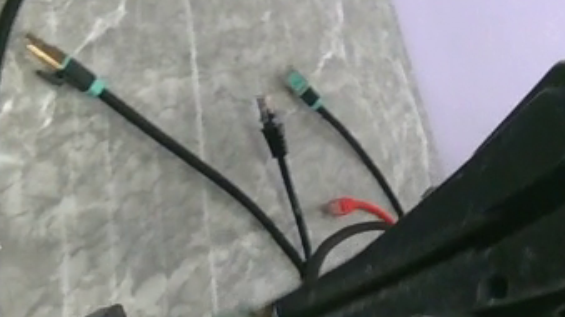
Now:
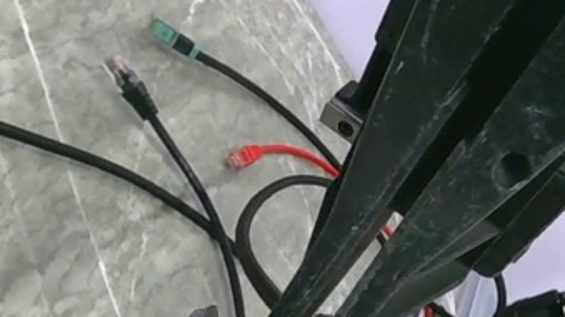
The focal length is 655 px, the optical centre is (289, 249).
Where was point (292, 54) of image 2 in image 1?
[392, 121]
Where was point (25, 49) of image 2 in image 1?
[190, 71]
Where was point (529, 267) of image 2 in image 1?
out of view
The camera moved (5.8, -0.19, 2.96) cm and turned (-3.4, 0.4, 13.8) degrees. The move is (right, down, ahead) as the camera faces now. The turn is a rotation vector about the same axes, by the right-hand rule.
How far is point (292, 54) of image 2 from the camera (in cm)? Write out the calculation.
Match in image 1: (392, 121)
Lens distortion: small
With the camera's turn undone = (392, 121) rotated by (3.4, -0.4, -13.8) degrees = (350, 60)
Shift in x = 350 − 292 = 58 px
Pixels from centre = 350 − 289 = 61 px
Depth = (focal length × move right − pixels from centre × move ahead) ÷ shift = (655 × 5.8 − 61 × 2.96) ÷ 58 = (3799 − 180.56) ÷ 58 = 3618.44 ÷ 58 = 62.4 cm
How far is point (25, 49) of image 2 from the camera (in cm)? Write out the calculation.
Match in image 1: (190, 71)
Lens distortion: small
With the camera's turn undone = (190, 71) rotated by (3.4, -0.4, -13.8) degrees = (139, 59)
Shift in x = 139 − 25 = 114 px
Pixels from centre = 139 − 289 = -150 px
Depth = (focal length × move right − pixels from centre × move ahead) ÷ shift = (655 × 5.8 − (-150) × 2.96) ÷ 114 = (3799 − (-444)) ÷ 114 = 4243 ÷ 114 = 37.2 cm
